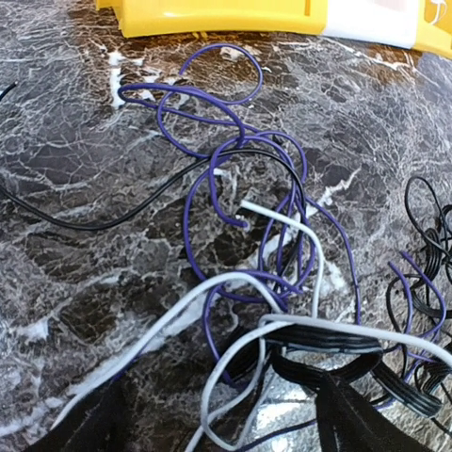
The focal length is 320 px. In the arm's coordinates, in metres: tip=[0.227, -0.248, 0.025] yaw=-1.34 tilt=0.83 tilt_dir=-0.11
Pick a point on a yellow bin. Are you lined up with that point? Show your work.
Yellow bin: at (426, 25)
Where the gripper would land if lowered straight down: (213, 394)
Gap right in the image ≈ 0.188 m
Gap up in the image ≈ 0.257 m
Image right, in the arm's axes = (cos(yaw), sin(yaw)) = (cos(-1.34), sin(-1.34)) = (0.229, -0.973)
Image up, in the arm's axes = (-sin(yaw), cos(yaw)) = (0.973, 0.229)
Move = gap right × image right + gap up × image up = 0.188 × (0.229, -0.973) + 0.257 × (0.973, 0.229) = (0.293, -0.124) m
Target = tip + move = (0.227, -0.248) + (0.293, -0.124) = (0.520, -0.372) m
Length of the move = √(0.293² + (-0.124)²) = 0.318 m
Lined up (within 0.02 m)? 0.318 ≥ 0.02, so no
